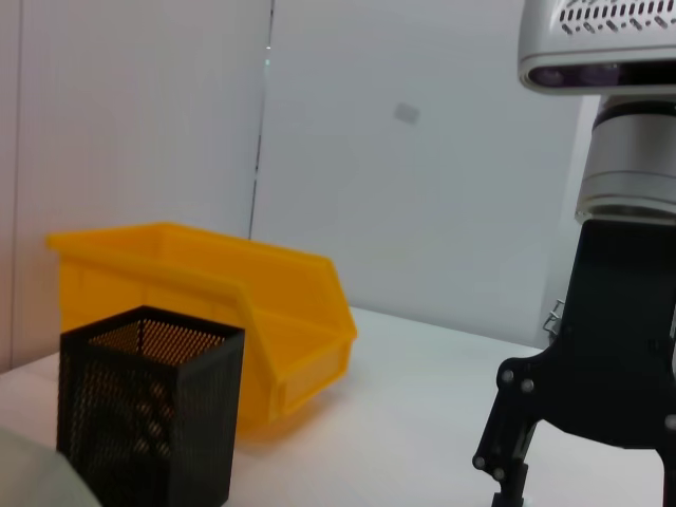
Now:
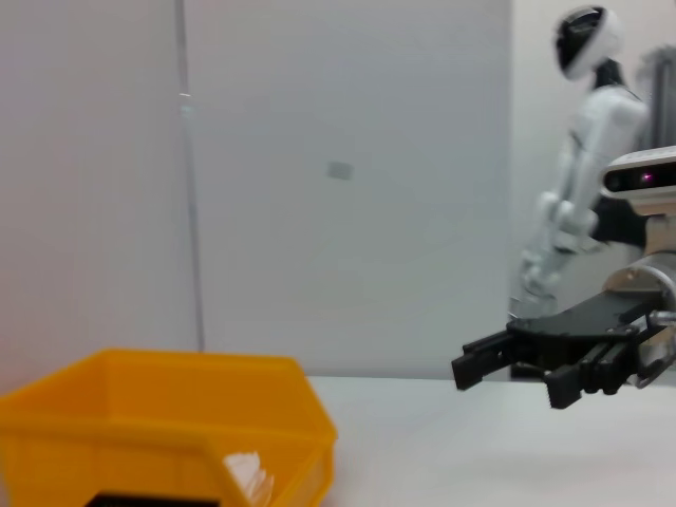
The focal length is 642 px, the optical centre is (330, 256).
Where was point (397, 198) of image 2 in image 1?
[459, 148]
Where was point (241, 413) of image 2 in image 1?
[274, 298]
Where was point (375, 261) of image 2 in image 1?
[425, 206]
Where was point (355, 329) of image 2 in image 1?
[393, 267]
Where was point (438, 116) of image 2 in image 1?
[516, 75]
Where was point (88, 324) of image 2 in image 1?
[151, 202]
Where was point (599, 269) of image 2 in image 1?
hidden
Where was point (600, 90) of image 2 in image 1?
out of view
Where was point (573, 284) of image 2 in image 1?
hidden
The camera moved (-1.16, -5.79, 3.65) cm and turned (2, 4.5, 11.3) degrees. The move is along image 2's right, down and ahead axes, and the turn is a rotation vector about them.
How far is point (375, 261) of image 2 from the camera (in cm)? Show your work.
Same point in image 1: (425, 206)
Lens distortion: small
Corrected for the turn = (425, 206) rotated by (-2, -4.5, -11.3) degrees = (365, 216)
Disparity in y = 216 - 261 = -45 px
Pixels from centre = 216 - 256 = -40 px
Depth = (focal length * move down - pixels from centre * move ahead) / disparity = (642 * (-5.79) - (-40) * 3.65) / (-45) = (-3717.18 - (-146)) / (-45) = -3571.18 / (-45) = 79.4 cm
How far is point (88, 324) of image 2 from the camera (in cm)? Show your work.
Same point in image 1: (151, 202)
Lens distortion: small
Corrected for the turn = (151, 202) rotated by (-2, -4.5, -11.3) degrees = (91, 265)
Disparity in y = 265 - 324 = -59 px
Pixels from centre = 265 - 256 = 9 px
Depth = (focal length * move down - pixels from centre * move ahead) / disparity = (642 * (-5.79) - 9 * 3.65) / (-59) = (-3717.18 - 32.85) / (-59) = -3750.03 / (-59) = 63.6 cm
